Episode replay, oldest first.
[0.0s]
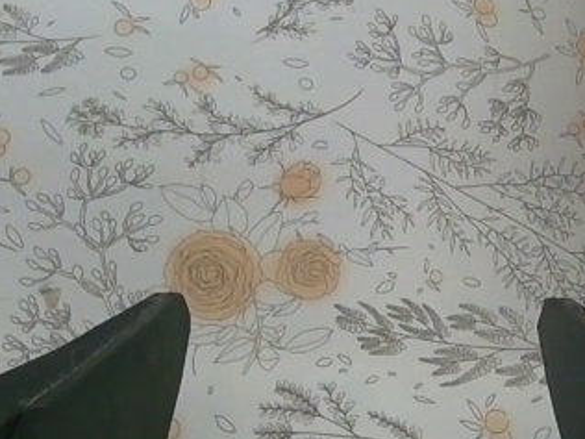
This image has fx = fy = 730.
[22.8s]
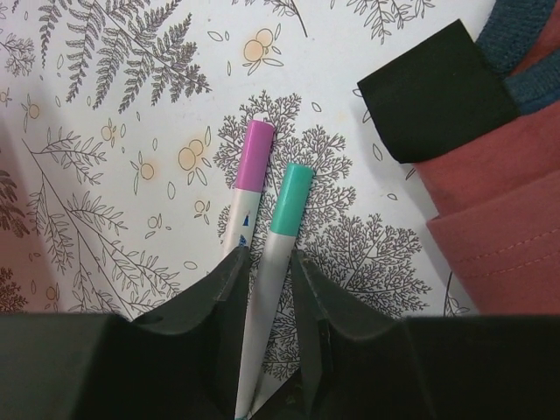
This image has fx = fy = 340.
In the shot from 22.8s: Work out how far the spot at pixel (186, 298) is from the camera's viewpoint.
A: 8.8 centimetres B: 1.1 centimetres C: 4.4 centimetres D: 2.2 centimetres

A

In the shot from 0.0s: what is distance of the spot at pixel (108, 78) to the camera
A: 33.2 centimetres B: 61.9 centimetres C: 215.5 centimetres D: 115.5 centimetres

A

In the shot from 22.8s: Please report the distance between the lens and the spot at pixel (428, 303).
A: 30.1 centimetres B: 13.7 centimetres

B

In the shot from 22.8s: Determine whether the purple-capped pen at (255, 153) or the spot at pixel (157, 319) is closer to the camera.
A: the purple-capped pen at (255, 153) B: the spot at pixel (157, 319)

B

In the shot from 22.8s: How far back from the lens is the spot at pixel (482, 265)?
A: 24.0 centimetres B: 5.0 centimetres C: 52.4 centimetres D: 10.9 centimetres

D

